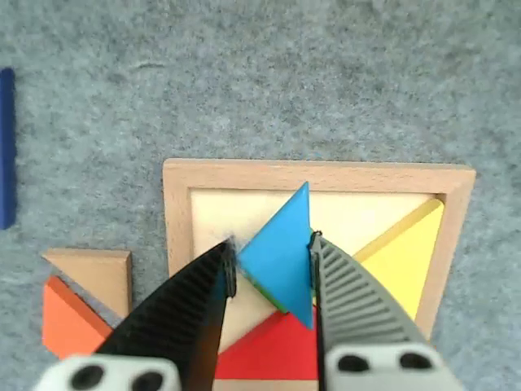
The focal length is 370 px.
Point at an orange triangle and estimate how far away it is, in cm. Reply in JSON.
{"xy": [69, 327], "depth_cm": 16.9}
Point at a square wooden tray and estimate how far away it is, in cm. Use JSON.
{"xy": [317, 174], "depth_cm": 14.6}
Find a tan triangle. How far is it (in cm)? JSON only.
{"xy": [98, 273], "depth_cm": 15.8}
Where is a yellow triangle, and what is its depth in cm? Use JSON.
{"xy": [403, 261], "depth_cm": 15.7}
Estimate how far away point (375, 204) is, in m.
0.153
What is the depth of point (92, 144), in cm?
14.6
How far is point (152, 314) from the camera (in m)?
0.094
